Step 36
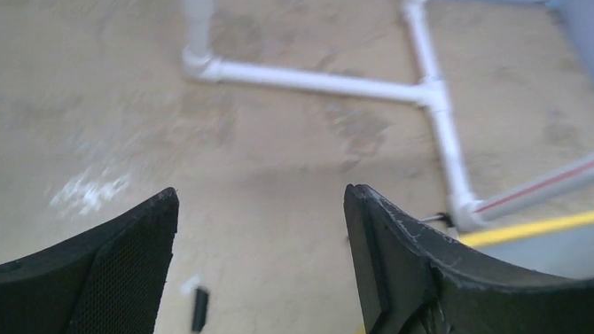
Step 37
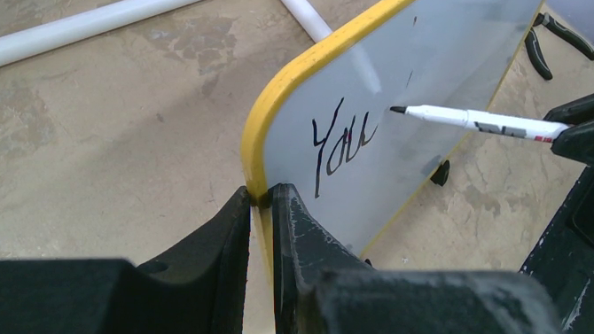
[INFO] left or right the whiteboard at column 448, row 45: right
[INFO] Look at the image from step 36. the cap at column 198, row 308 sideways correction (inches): 3.3 to the left
